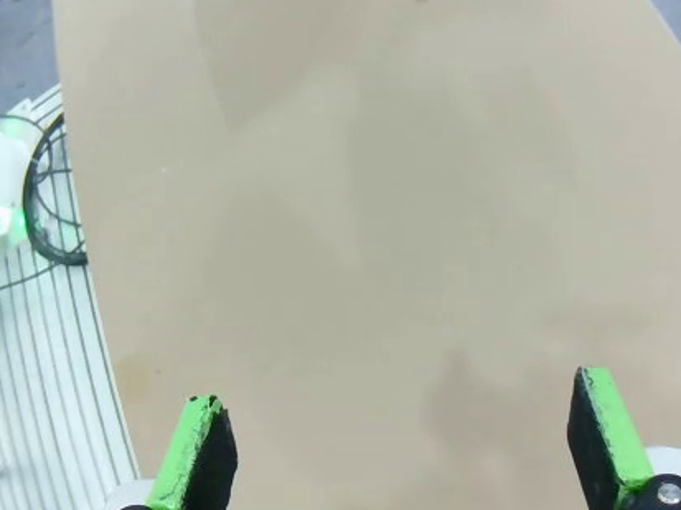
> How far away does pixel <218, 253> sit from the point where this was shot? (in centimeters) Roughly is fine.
~53 cm
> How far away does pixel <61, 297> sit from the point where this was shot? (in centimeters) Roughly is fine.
~78 cm
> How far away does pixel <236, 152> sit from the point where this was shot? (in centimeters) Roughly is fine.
~55 cm
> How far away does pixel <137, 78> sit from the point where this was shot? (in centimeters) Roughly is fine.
~61 cm
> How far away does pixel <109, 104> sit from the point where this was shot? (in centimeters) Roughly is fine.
~61 cm
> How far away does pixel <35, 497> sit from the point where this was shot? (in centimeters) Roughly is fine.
~73 cm
